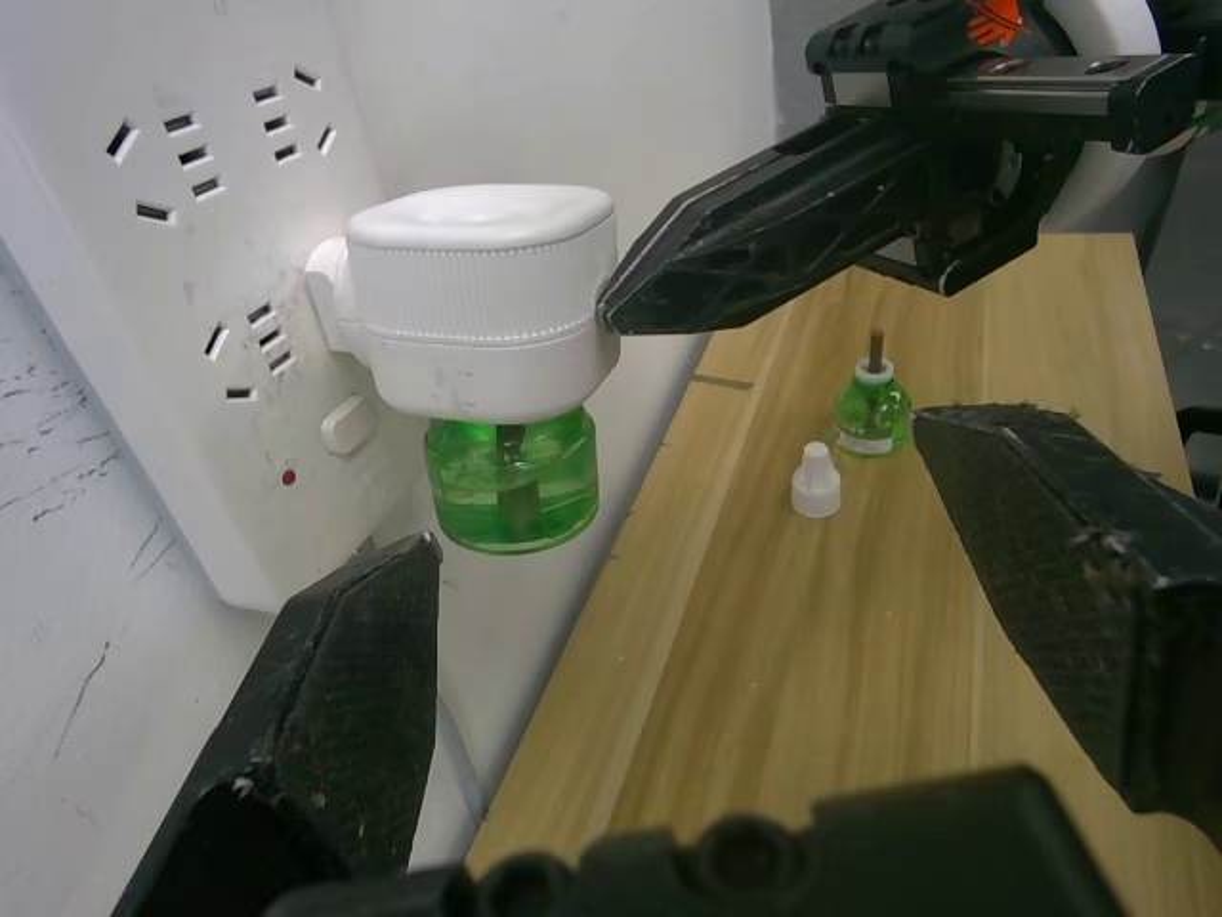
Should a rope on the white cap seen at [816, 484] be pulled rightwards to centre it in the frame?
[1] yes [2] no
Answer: [2] no
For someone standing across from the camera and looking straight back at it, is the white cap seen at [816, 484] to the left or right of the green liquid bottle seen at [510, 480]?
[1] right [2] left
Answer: [2] left
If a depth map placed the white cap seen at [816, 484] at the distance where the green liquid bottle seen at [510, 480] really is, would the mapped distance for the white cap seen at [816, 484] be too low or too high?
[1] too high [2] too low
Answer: [2] too low
